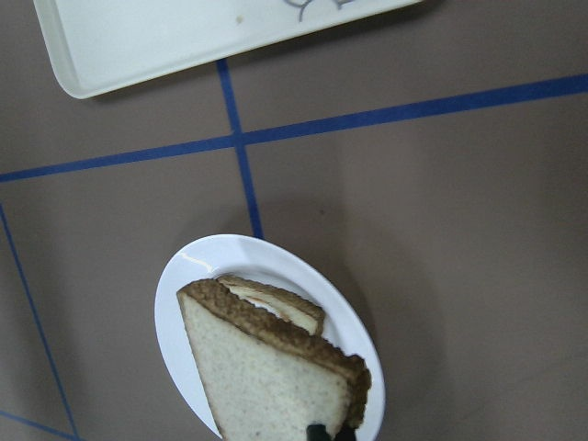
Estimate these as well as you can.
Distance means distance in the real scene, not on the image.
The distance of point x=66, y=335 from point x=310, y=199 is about forty-two centimetres.
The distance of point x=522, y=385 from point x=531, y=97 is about twenty centimetres.
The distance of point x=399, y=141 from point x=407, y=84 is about four centimetres.
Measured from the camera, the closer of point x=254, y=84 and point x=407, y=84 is point x=407, y=84.
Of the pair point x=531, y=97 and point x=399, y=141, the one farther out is point x=399, y=141.
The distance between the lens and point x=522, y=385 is thirty centimetres.
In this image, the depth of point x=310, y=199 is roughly thirty-four centimetres.
